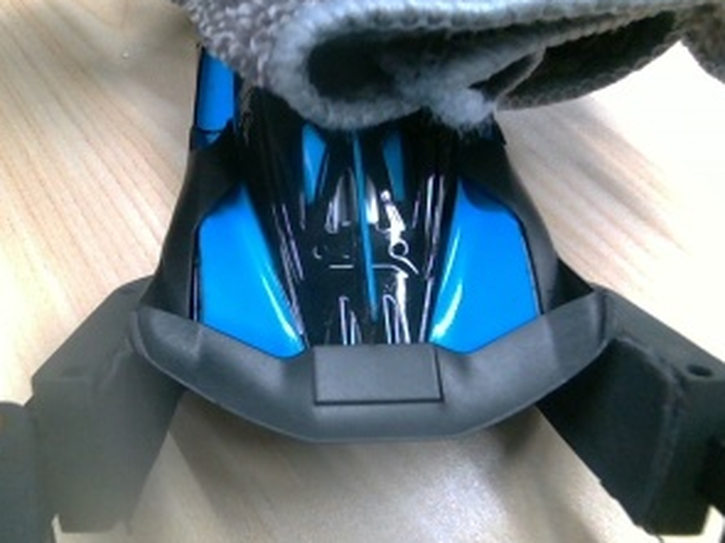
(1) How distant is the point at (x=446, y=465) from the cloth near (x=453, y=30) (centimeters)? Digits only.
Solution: 7.3
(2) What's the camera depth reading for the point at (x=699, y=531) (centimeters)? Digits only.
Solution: 7.1
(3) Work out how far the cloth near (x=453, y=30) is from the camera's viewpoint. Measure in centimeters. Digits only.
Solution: 7.7
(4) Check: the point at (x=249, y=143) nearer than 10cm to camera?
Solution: yes
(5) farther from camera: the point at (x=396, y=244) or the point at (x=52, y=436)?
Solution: point at (x=396, y=244)
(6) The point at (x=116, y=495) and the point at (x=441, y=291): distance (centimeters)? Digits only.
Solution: 5.4
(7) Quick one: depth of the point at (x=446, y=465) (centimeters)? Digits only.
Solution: 9.9
